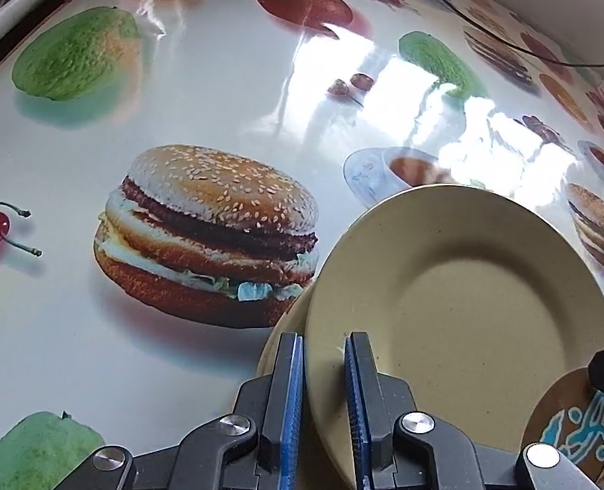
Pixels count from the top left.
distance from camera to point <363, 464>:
7.2 centimeters
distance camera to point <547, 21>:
50.2 centimeters
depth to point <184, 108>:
19.7 centimeters
